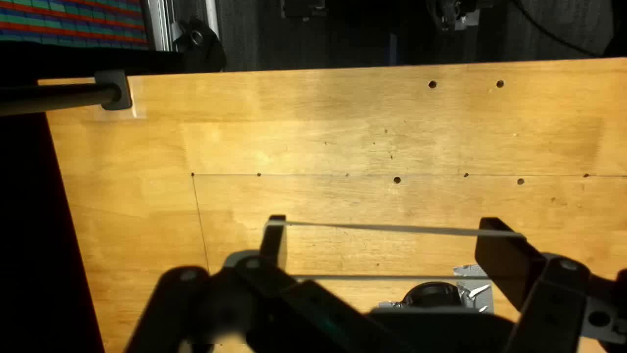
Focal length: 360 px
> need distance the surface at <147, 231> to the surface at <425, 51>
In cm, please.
103.1 cm
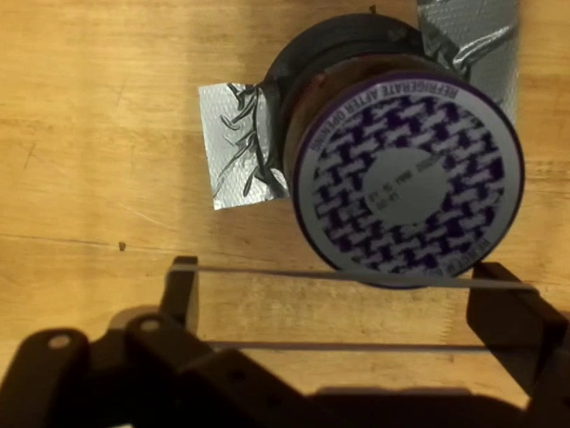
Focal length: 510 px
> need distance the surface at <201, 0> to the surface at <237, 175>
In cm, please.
9.4 cm
